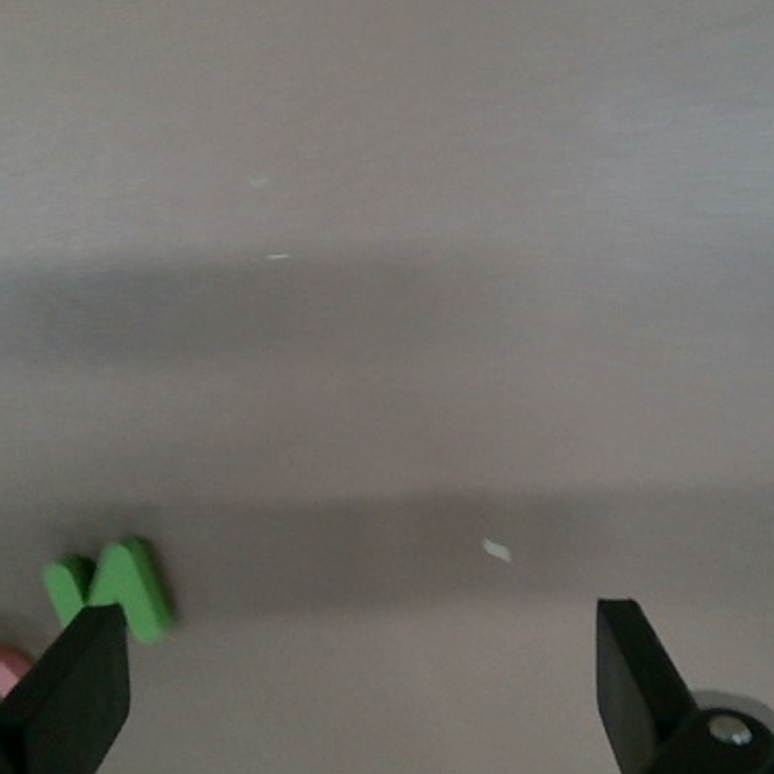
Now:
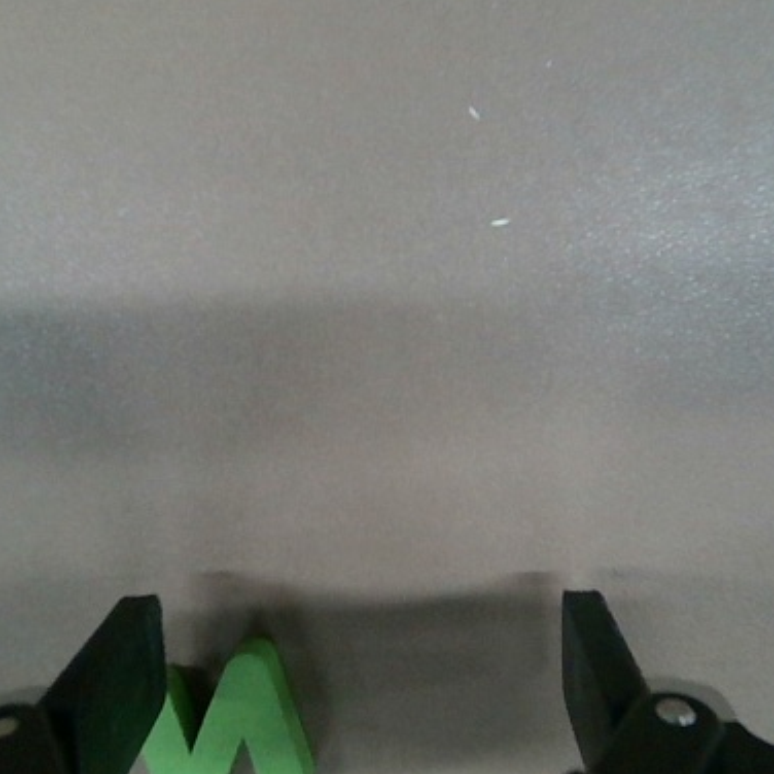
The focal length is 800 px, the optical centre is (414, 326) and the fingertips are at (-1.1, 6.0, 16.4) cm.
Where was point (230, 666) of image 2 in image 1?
[110, 554]
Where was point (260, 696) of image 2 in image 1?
[129, 574]
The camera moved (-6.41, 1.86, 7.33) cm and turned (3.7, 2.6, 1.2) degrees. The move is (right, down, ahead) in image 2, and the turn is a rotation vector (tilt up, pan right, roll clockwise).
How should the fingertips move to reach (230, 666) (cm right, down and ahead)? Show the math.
Match in image 1: (110, 554)
Lens distortion: small
Without the rotation = (110, 554) rotated by (-3.7, -2.6, -1.2) degrees = (66, 623)
Parallax in x = 66 - 230 = -164 px
Pixels from centre = 66 - 414 = -348 px
Depth = (focal length × move right - pixels from centre × move ahead) / parallax = (800 × (-6.41) - (-348) × 7.33) / (-164) = (-5128 - (-2550.84)) / (-164) = -2577.16 / (-164) = 15.7 cm
Right of the camera = (x - centre x) × depth / focal length = (230 - 414) × 15.7 / 800 = -3.6 cm
Down from the camera = (y - centre y) × depth / focal length = (666 - 326) × 15.7 / 800 = 6.7 cm
From the fingertips = (right, down, depth) - fingertips = (-3.6, 6.7, 15.7) - (-1.1, 6.0, 16.4) = (-2.5, 0.7, -0.7) cm
Would the fingertips close on that exact spot? maybe
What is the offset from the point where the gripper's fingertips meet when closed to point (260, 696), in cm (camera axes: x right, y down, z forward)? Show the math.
Match in image 1: (129, 574)
Lens distortion: small
Without the rotation = (129, 574) rotated by (-3.7, -2.6, -1.2) degrees = (86, 643)
Parallax in x = 86 - 260 = -174 px
Pixels from centre = 86 - 414 = -328 px
Depth = (focal length × move right - pixels from centre × move ahead) / parallax = (800 × (-6.41) - (-328) × 7.33) / (-174) = (-5128 - (-2404.24)) / (-174) = -2723.76 / (-174) = 15.7 cm
Right of the camera = (x - centre x) × depth / focal length = (260 - 414) × 15.7 / 800 = -3.0 cm
Down from the camera = (y - centre y) × depth / focal length = (696 - 326) × 15.7 / 800 = 7.3 cm
From the fingertips = (right, down, depth) - fingertips = (-3.0, 7.3, 15.7) - (-1.1, 6.0, 16.4) = (-1.9, 1.3, -0.7) cm
Would the fingertips close on that exact spot? maybe
